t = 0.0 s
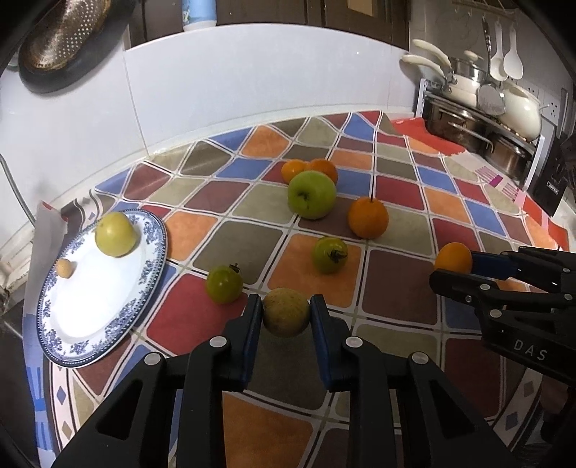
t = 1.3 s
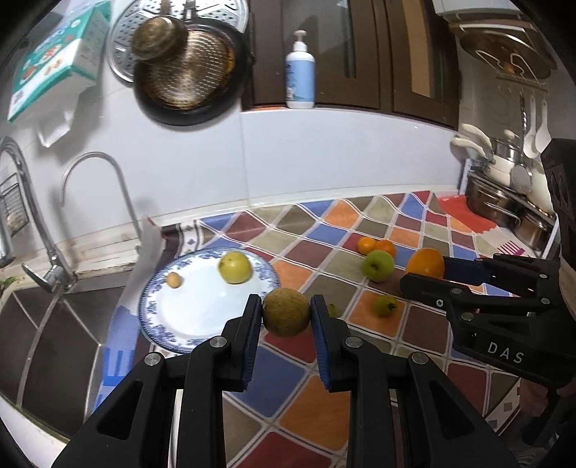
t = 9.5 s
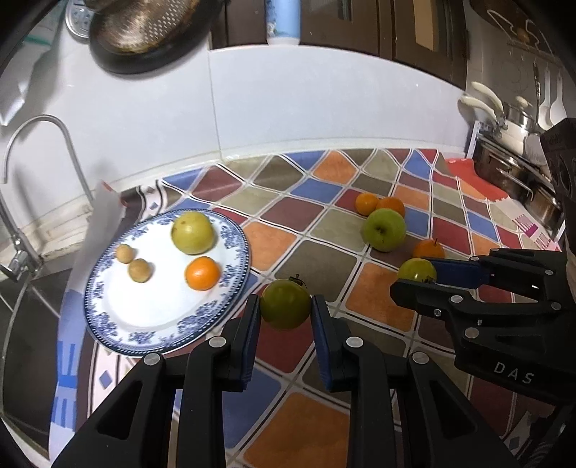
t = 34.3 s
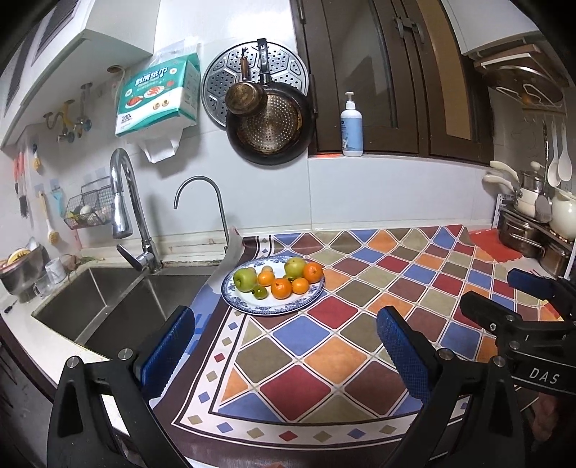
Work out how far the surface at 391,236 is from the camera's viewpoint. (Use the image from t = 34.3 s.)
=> 23.1 inches
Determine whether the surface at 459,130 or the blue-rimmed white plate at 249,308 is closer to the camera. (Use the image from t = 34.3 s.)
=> The blue-rimmed white plate at 249,308
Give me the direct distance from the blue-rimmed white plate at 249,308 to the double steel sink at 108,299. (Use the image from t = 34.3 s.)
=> 18.1 inches
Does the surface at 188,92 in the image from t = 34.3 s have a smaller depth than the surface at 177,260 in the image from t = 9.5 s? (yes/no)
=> No
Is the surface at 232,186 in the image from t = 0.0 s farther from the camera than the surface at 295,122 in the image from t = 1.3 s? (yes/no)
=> No
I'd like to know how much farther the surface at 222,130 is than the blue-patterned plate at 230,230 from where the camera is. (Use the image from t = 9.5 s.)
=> 2.9 inches
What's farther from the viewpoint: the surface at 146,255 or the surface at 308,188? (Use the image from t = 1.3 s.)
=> The surface at 308,188
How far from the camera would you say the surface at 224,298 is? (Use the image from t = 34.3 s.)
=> 16.5 inches
